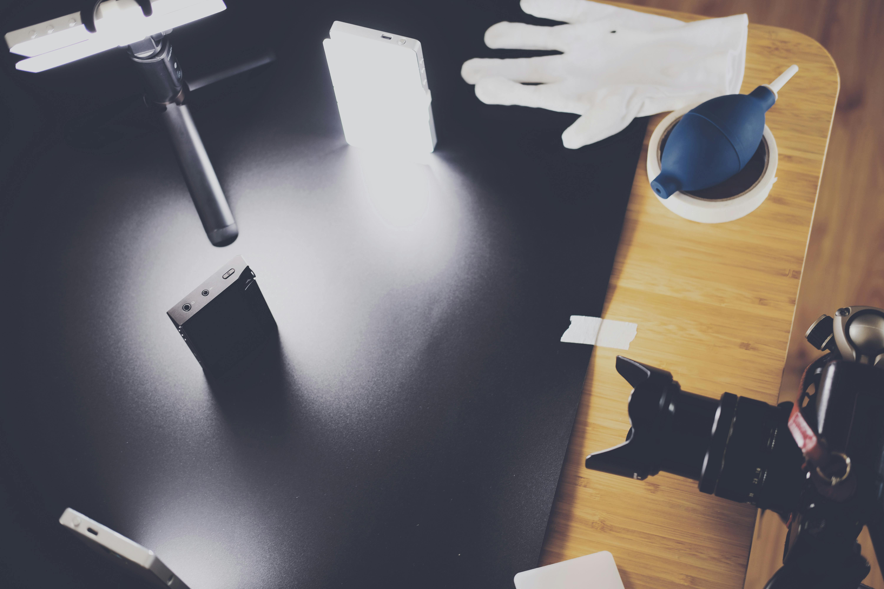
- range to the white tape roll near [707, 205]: 72 centimetres
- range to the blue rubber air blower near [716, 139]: 67 centimetres
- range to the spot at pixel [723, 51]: 79 centimetres
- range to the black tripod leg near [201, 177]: 75 centimetres
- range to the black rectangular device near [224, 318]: 66 centimetres
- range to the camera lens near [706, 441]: 59 centimetres
